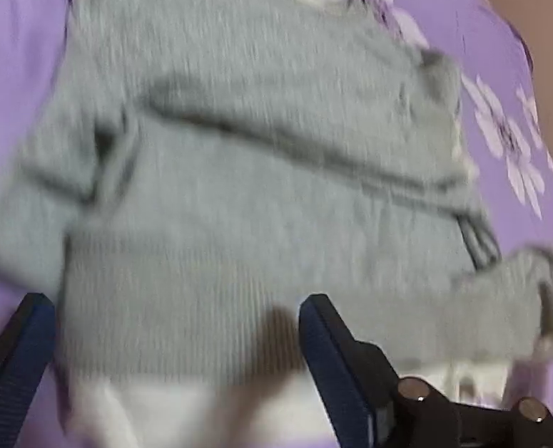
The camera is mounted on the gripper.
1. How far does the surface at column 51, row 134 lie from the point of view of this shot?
145 mm
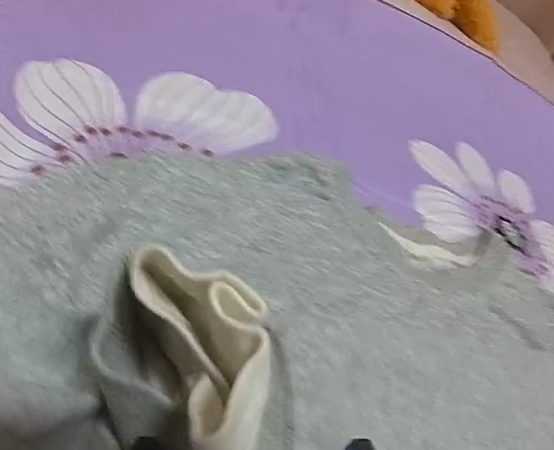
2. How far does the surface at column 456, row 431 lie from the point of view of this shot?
214 mm
